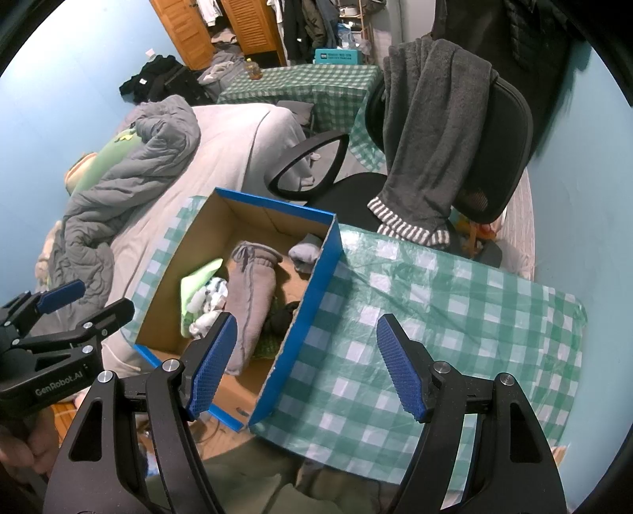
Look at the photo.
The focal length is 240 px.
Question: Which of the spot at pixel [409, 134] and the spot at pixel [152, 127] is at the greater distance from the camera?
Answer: spot at pixel [152, 127]

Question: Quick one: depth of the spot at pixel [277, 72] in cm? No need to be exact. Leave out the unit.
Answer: 147

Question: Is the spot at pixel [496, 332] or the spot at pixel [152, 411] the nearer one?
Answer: spot at pixel [152, 411]

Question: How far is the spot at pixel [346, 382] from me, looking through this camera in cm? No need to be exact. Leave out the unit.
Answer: 33

